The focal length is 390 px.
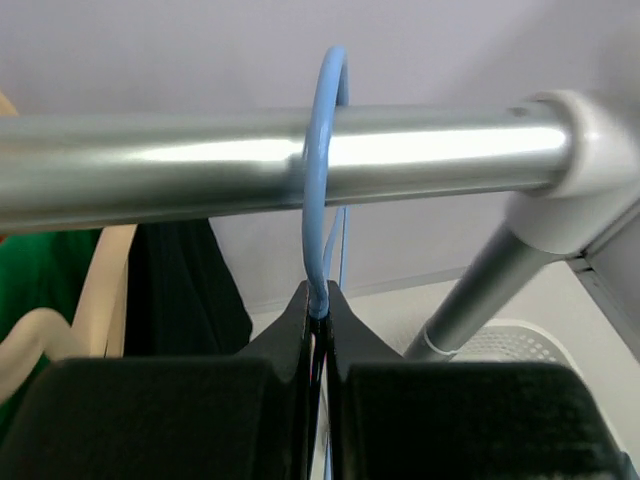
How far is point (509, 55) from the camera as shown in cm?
36.2

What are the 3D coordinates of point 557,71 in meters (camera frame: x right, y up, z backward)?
(0.239, 0.175, -0.395)

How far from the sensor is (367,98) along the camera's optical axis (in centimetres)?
35.6

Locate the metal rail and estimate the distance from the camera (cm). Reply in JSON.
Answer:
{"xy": [151, 170], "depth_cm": 6.5}

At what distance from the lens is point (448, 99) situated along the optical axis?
384 mm

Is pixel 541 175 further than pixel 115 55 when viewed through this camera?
No

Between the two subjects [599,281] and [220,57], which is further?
[599,281]

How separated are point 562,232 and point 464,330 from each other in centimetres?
7.9

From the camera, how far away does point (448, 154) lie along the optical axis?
3.00 inches

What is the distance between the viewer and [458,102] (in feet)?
1.280

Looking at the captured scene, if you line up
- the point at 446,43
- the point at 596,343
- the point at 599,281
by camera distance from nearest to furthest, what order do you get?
the point at 446,43 → the point at 596,343 → the point at 599,281

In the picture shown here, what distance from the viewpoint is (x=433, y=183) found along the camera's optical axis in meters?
0.079

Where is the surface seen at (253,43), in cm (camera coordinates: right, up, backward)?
(-5.2, 14.9, -28.9)

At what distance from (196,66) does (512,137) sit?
0.274m

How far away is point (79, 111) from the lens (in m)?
0.293

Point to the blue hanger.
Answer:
(322, 150)

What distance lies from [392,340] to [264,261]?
0.241 meters

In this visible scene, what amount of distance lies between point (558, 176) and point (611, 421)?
2.217 feet

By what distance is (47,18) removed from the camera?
243 mm
